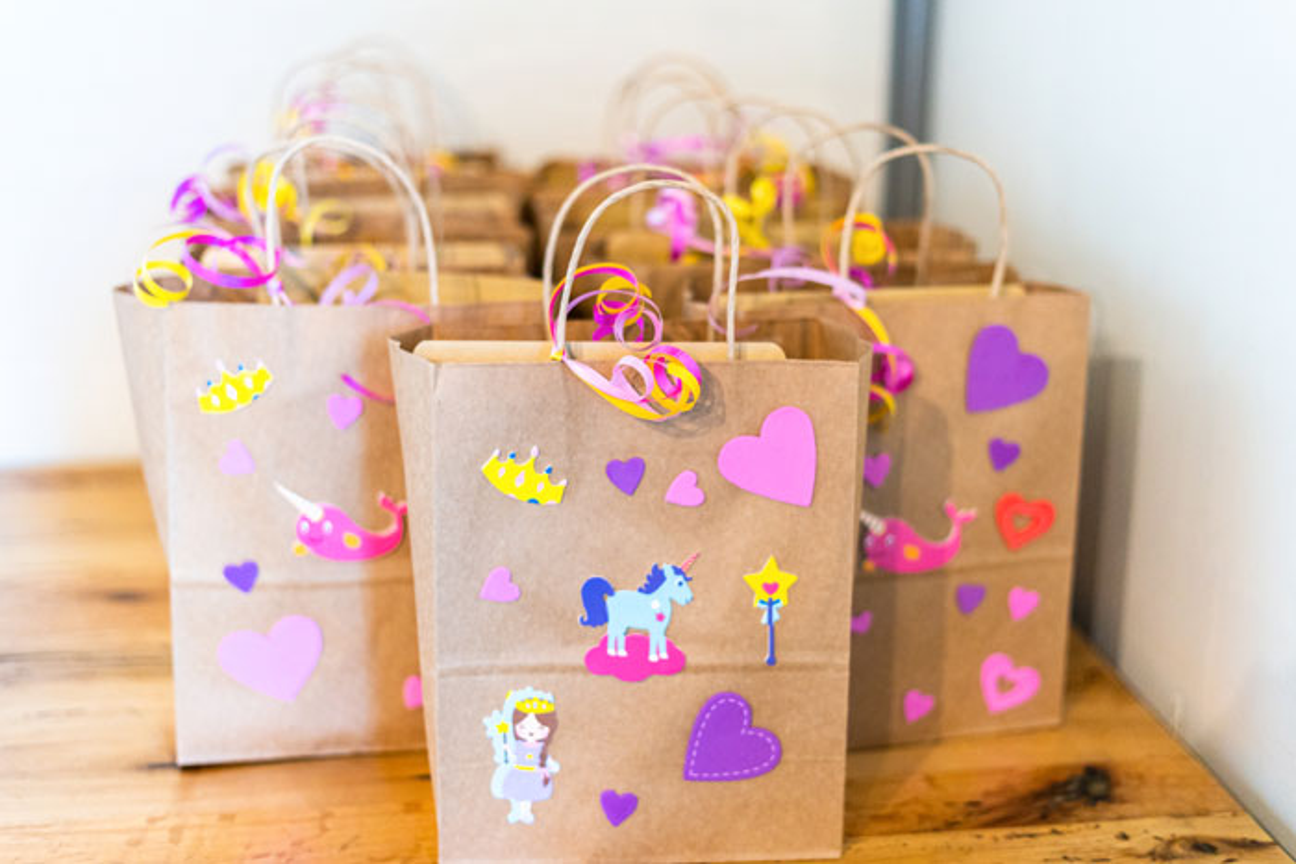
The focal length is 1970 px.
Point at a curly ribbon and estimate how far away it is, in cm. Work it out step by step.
Location: (884, 345)
Endpoints: (806, 267), (902, 391)
Span in the image = sqrt((902 - 806)**2 + (391 - 267)**2) = 157 px
Actual span ~ 8.5 cm
Distance from the camera = focal length * actual span / span in the image = 1970 * 8.5 / 157 = 106.7 cm
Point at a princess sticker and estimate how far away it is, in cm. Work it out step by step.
Location: (523, 750)
Endpoints: (521, 820), (526, 687)
Span in the image = sqrt((526 - 521)**2 + (820 - 687)**2) = 133 px
Actual span ~ 6.7 cm
Distance from the camera = focal length * actual span / span in the image = 1970 * 6.7 / 133 = 99.2 cm
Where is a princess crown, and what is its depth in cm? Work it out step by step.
Location: (523, 480)
Endpoints: (484, 465), (561, 493)
Span in the image = sqrt((561 - 484)**2 + (493 - 465)**2) = 82 px
Actual span ~ 4.0 cm
Distance from the camera = focal length * actual span / span in the image = 1970 * 4.0 / 82 = 96.1 cm
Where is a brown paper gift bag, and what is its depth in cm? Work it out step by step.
Location: (269, 506)
Endpoints: (286, 156), (302, 755)
Span in the image = sqrt((302 - 286)**2 + (755 - 156)**2) = 599 px
Actual span ~ 32.7 cm
Distance from the camera = focal length * actual span / span in the image = 1970 * 32.7 / 599 = 107.5 cm
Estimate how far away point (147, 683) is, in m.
1.176
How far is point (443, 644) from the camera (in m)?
0.975
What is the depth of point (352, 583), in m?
1.083
